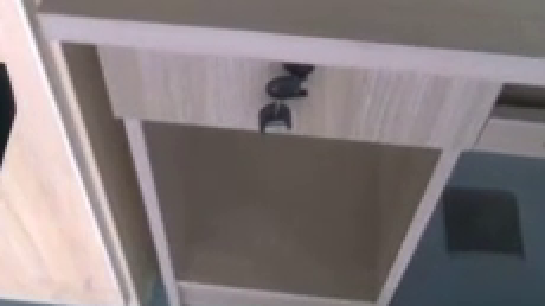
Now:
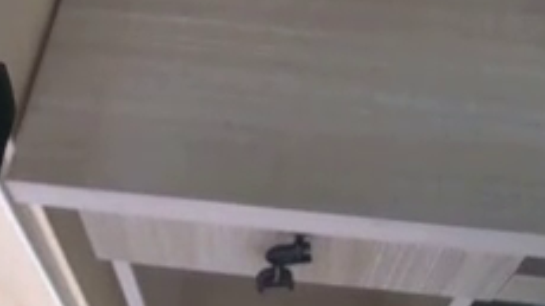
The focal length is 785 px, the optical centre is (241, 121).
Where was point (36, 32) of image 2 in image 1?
out of view
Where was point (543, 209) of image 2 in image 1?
[511, 36]
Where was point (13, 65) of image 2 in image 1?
out of view
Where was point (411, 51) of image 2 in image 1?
out of view
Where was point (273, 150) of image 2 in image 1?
out of view
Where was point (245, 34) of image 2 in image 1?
out of view
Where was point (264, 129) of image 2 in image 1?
out of view
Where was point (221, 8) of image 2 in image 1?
out of view
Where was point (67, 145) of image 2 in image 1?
out of view
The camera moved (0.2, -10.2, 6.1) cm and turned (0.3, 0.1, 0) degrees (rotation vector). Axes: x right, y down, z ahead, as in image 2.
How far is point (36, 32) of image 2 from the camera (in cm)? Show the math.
Match in image 1: out of view, so can't triangulate
Depth by eye ≈ 48.4 cm
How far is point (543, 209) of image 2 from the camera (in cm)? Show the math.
Match in image 1: (511, 36)
Lens distortion: small
Corrected for the turn = (511, 36) rotated by (-0.3, -0.1, 0) degrees = (509, 40)
Shift in y = 40 − 209 = -169 px
Pixels from centre = 40 − 121 = -81 px
Depth = (focal length × move down − pixels from centre × move ahead) / shift = (785 × (-10.2) − (-81) × 6.1) / (-169) = (-8007 − (-494.1)) / (-169) = -7512.9 / (-169) = 44.5 cm
